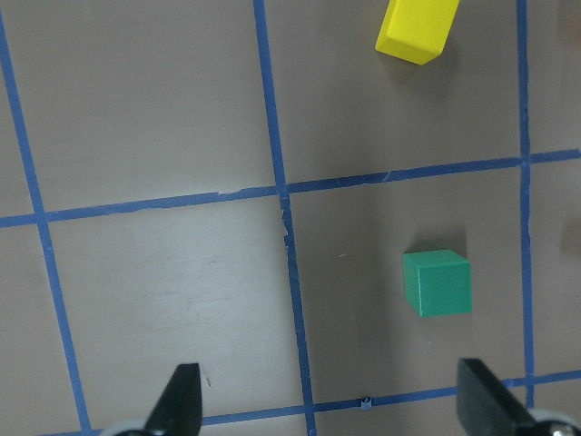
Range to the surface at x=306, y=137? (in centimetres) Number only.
40.9
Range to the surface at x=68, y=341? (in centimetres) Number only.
43.7
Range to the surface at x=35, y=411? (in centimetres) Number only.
44.9
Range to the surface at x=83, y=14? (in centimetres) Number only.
38.6
